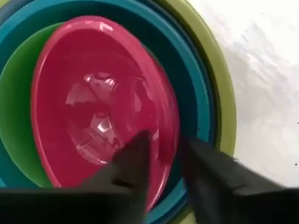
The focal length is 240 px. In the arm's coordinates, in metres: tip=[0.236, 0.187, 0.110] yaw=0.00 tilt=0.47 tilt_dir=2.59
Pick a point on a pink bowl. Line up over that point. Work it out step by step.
Pink bowl: pixel (97, 105)
Spot straight below the gripper: (166, 139)
Error right in the image ≈ -0.045 m
Error up in the image ≈ 0.011 m
Image right, in the arm's axes = (cos(yaw), sin(yaw)) = (cos(0.00), sin(0.00)) = (1.000, 0.000)
Image up, in the arm's axes = (-sin(yaw), cos(yaw)) = (0.000, 1.000)
Move = error right × image right + error up × image up = -0.045 × (1.000, 0.000) + 0.011 × (0.000, 1.000) = (-0.045, 0.011) m
Target = tip + move = (0.236, 0.187) + (-0.045, 0.011) = (0.191, 0.198) m
Distance to move = √((-0.045)² + 0.011²) = 0.046 m
Lined up already (within 0.02 m)? 0.046 ≥ 0.02, so no
